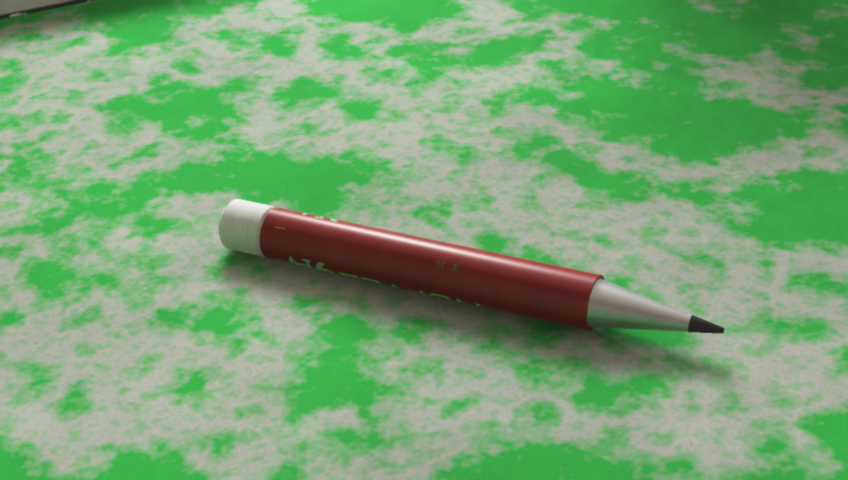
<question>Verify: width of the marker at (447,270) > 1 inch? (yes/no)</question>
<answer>No.</answer>
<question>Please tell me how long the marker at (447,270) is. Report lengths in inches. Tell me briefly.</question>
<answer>Around 5.2 inches long.</answer>
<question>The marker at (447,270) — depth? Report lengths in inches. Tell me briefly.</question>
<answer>Roughly 12.7 inches.</answer>
